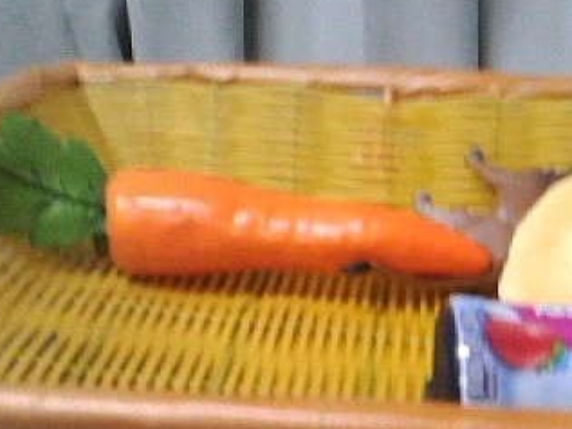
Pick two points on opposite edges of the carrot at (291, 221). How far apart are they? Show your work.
True size ≈ 12.0 cm
Endpoints: (107, 221), (437, 221)
Size in pixels = 437 - 107 = 330 px
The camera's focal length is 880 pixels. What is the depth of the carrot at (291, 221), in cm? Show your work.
Depth = focal length * true size / size in pixels = 880 * 12.0 / 330 = 32.0 cm
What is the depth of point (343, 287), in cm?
34.3
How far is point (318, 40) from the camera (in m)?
0.61
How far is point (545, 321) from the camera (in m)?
0.22
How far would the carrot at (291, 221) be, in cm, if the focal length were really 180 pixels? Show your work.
Depth = focal length * true size / size in pixels = 180 * 12.0 / 330 = 6.5 cm
